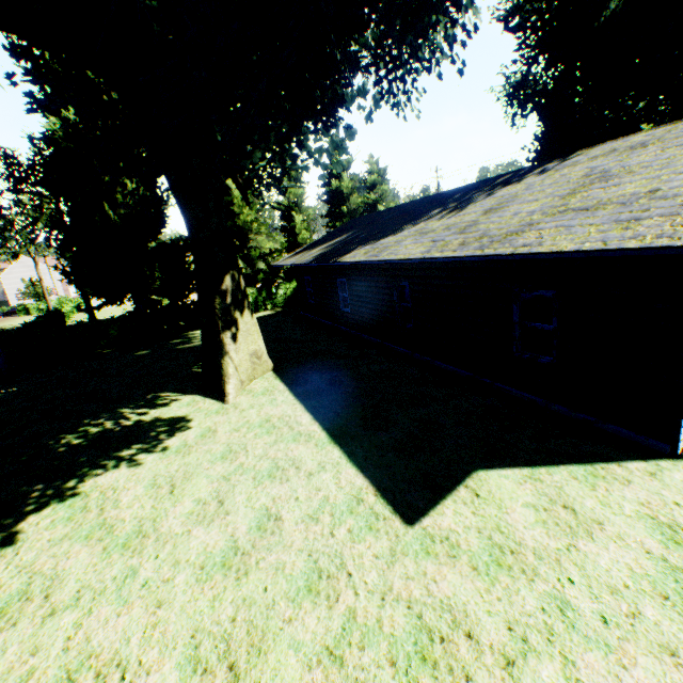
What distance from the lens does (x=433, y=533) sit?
4926 millimetres

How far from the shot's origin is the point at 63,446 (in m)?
9.29

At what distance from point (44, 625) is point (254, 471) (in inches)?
136

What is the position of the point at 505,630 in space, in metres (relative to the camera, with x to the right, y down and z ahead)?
(1.74, 3.07, 3.63)

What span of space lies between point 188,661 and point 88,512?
13.5 ft

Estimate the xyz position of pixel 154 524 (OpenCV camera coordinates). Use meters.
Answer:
(-3.24, 3.17, 5.91)

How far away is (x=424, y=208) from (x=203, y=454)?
1234 centimetres

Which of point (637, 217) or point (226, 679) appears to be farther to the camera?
point (637, 217)

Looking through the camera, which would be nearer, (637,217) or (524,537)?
(524,537)

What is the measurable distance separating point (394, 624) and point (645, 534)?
3.48 meters

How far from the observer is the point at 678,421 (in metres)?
5.51

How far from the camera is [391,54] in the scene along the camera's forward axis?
509 inches

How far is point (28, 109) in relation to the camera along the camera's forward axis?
11.0 meters

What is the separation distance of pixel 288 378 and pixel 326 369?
1.35 m

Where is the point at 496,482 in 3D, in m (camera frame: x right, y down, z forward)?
(2.59, 2.36, 5.70)

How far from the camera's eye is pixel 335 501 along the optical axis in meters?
5.83

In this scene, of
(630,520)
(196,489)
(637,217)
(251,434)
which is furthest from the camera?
(251,434)

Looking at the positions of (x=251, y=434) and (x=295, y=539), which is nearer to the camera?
(x=295, y=539)

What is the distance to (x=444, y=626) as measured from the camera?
3.74 metres

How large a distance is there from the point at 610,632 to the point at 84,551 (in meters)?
7.23

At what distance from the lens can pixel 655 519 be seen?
15.2 feet

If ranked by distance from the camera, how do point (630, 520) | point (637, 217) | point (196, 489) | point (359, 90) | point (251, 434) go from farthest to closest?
1. point (359, 90)
2. point (251, 434)
3. point (196, 489)
4. point (637, 217)
5. point (630, 520)

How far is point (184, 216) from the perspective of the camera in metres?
10.8
